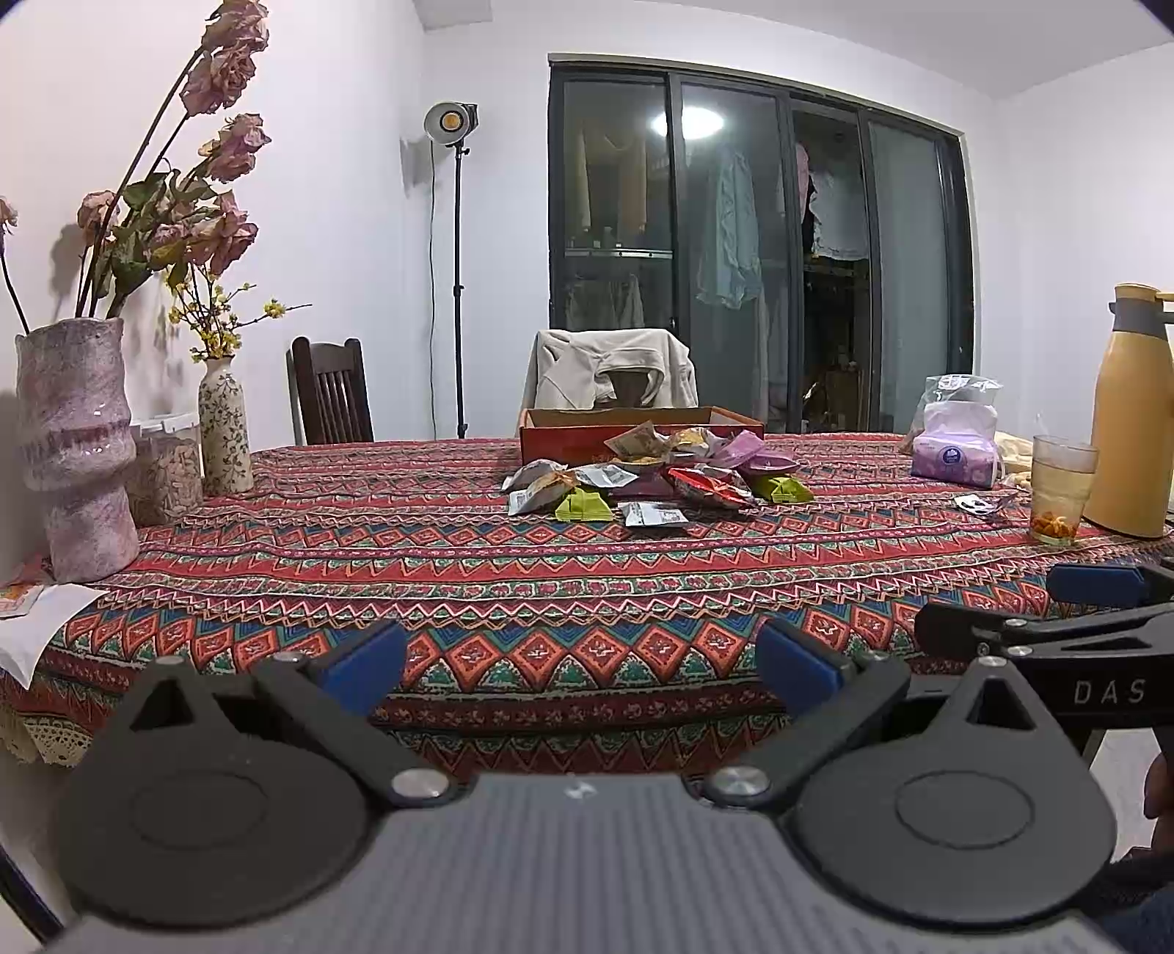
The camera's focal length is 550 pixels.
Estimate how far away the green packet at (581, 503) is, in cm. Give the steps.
Actual span ≈ 4.7 cm
Endpoints: (560, 503), (608, 505)
Span in the image = √((608 - 560)² + (505 - 503)²) = 48 px
Depth = focal length × actual span / span in the image = 550 × 4.7 / 48 = 53.9 cm
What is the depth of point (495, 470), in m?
0.763
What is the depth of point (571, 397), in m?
1.624
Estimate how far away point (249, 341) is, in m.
0.869
